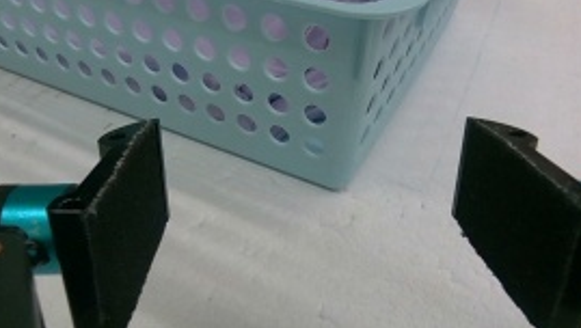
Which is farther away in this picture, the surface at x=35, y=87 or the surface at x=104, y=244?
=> surface at x=35, y=87
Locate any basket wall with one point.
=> x=173, y=57
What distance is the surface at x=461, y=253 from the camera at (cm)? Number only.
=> 17.0
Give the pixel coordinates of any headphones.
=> not visible
